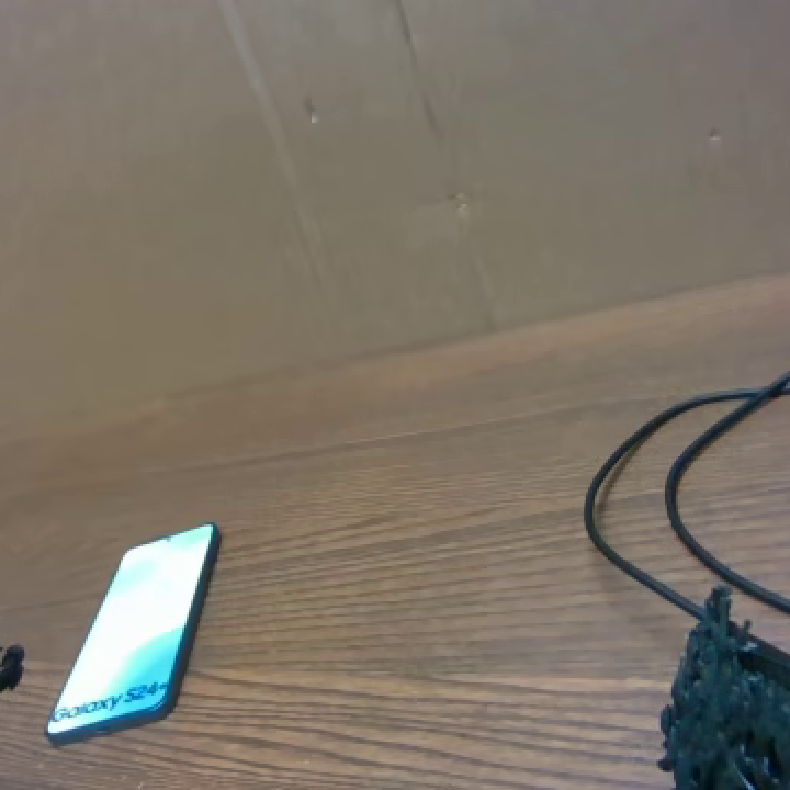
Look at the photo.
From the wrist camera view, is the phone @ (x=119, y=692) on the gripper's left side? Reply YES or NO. YES.
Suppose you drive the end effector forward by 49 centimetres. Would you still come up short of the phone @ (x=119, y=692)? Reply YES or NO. NO.
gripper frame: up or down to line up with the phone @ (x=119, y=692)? Down.
